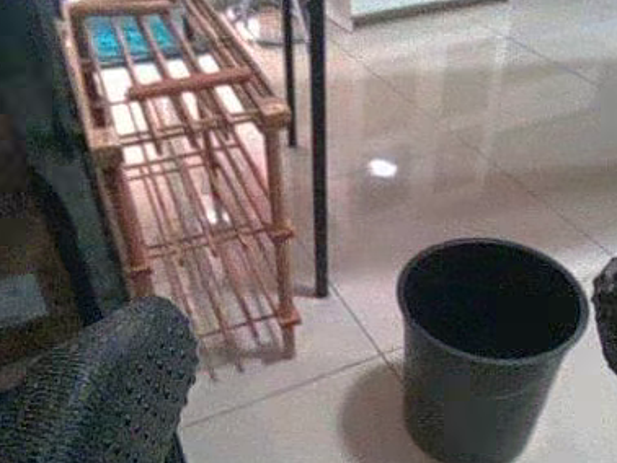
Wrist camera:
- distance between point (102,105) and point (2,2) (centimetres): 19.1
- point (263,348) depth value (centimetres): 110.2
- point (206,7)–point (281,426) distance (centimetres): 69.5
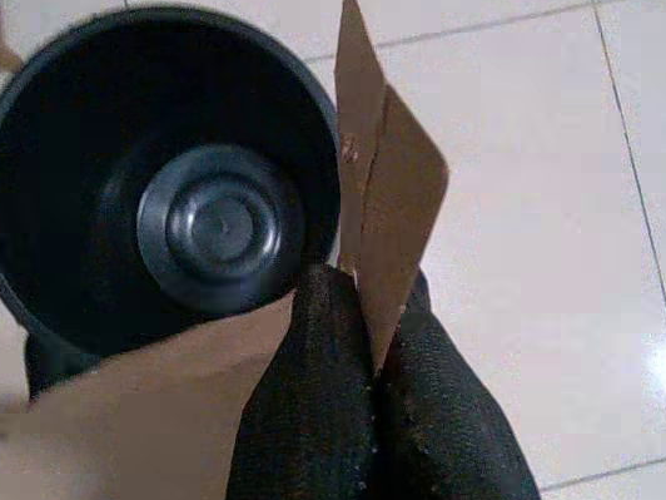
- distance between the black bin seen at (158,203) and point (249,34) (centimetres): 27.5
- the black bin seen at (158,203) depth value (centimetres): 53.7
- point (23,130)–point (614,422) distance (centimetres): 62.9
